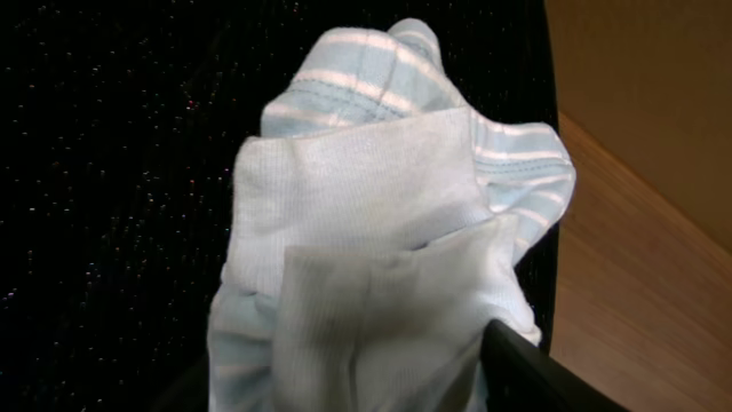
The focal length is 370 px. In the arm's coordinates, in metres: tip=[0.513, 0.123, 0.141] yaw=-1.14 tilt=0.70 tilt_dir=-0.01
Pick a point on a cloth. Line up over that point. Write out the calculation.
Cloth: pixel (400, 193)
Spot straight below the gripper: (362, 338)
Error right in the picture ≈ 0.008 m
Error up in the picture ≈ 0.037 m
Picture right, in the arm's axes = (cos(yaw), sin(yaw)) = (cos(-1.14), sin(-1.14)) = (0.418, -0.909)
Picture up, in the arm's axes = (-sin(yaw), cos(yaw)) = (0.909, 0.418)
Move = error right × picture right + error up × picture up = 0.008 × (0.418, -0.909) + 0.037 × (0.909, 0.418) = (0.037, 0.008) m
New position = tip + move = (0.513, 0.123) + (0.037, 0.008) = (0.550, 0.131) m
Distance to move = √(0.037² + 0.008²) = 0.038 m
Lined up to begin with (within 0.02 m)? 0.038 ≥ 0.02, so no
